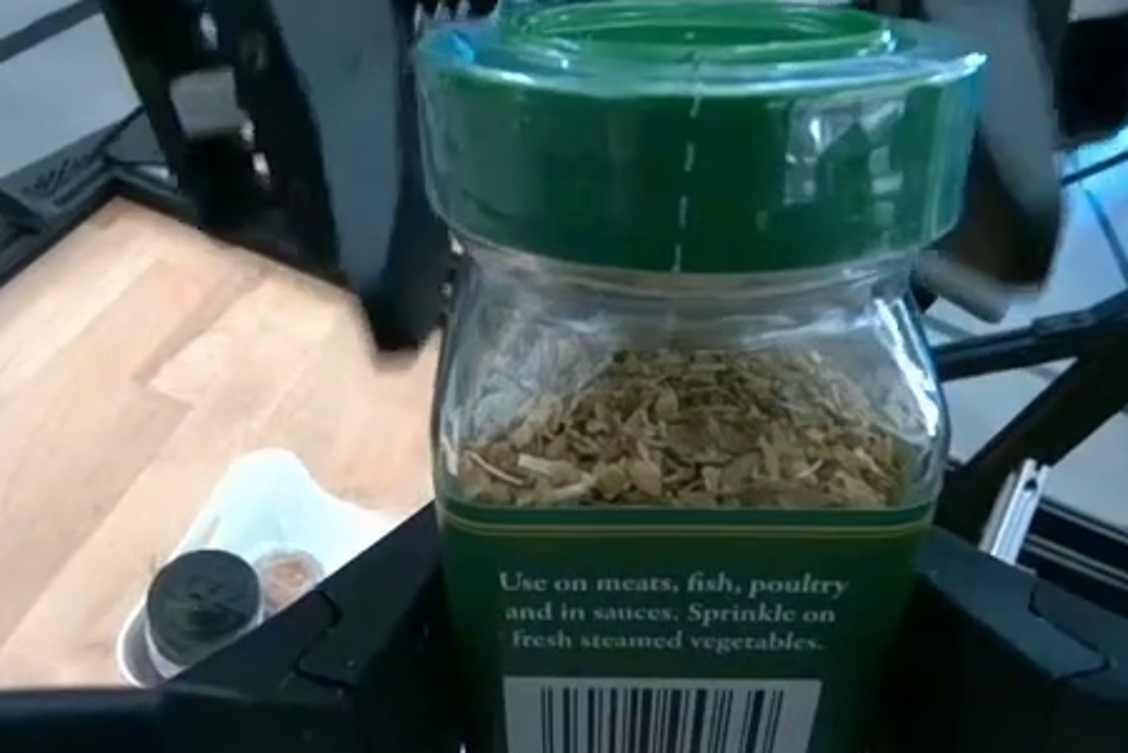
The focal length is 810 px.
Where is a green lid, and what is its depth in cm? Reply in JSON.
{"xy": [671, 136], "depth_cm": 5.1}
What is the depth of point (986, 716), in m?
0.066
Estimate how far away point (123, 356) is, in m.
0.537
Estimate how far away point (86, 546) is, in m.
0.447
